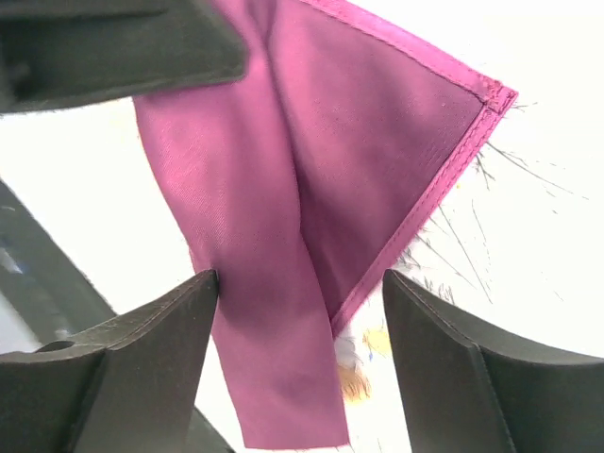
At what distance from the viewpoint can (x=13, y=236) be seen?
29.5 cm

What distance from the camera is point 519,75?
0.124 meters

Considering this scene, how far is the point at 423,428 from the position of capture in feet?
0.332

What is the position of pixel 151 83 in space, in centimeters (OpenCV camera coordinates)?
(-4.9, -4.8, 11.9)

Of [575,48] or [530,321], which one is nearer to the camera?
[575,48]

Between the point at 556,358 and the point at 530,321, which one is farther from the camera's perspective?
the point at 530,321

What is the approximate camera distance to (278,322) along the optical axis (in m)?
0.161

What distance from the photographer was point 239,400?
0.601 feet

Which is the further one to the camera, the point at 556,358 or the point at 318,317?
the point at 318,317

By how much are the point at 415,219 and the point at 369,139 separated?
3.8 centimetres

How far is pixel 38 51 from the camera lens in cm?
10.0

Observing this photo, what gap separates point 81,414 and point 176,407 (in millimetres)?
47

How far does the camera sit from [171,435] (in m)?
0.100

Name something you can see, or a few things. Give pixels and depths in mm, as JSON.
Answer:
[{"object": "napkin", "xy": [283, 189], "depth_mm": 152}]

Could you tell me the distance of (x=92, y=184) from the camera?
23.4cm

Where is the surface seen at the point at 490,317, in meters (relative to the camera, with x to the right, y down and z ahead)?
(0.078, 0.036, 0.153)

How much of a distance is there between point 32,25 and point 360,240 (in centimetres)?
13.3

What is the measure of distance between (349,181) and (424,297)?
0.067 meters
